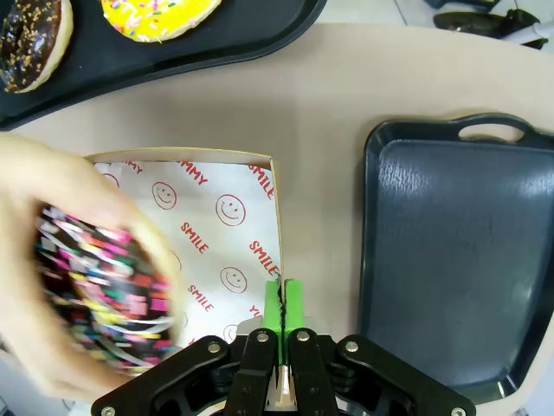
In this image, the depth of the paper-lined cardboard box near (226, 217) is roughly sixteen centimetres.
The paper-lined cardboard box near (226, 217) and the point at (209, 175) are two centimetres apart.
The point at (240, 75) lies at roughly twenty-nine centimetres from the camera.
The point at (510, 270) is at a depth of thirty-one centimetres.
From where the picture was taken, the point at (209, 175) is about fifteen centimetres away.
The distance from the point at (510, 270) to the point at (351, 187) is twenty-three centimetres.
